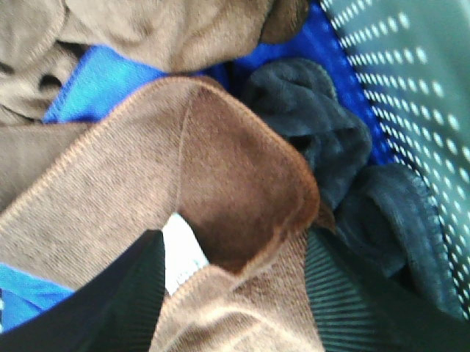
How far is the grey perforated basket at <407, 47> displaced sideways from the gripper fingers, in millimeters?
Right: 49 mm.
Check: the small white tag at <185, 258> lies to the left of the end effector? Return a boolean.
True
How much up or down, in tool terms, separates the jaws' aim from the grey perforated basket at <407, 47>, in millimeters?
Up: 66 mm.
